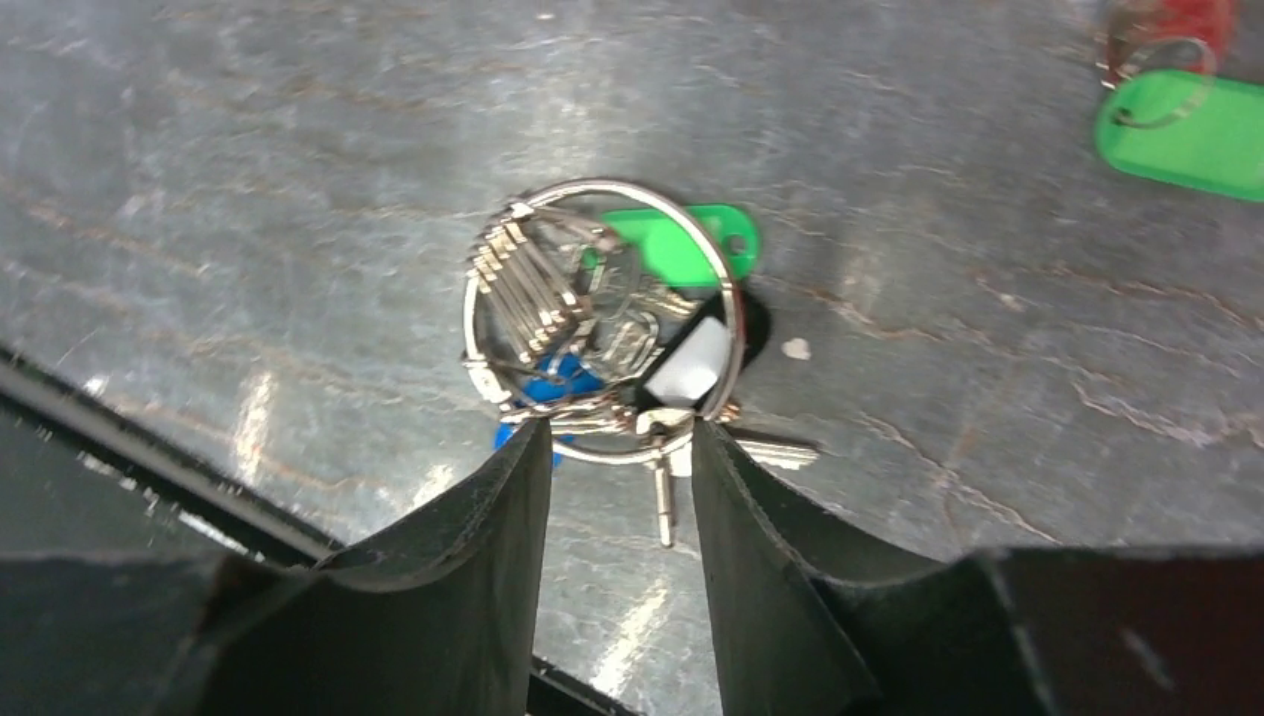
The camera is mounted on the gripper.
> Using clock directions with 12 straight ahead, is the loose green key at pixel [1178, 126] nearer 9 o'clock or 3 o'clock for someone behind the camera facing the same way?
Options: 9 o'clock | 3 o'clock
3 o'clock
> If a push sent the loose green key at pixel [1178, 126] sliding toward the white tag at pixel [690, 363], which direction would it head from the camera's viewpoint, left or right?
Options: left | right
left
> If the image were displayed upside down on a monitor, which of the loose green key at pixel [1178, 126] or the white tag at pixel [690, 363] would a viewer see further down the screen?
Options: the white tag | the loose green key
the loose green key
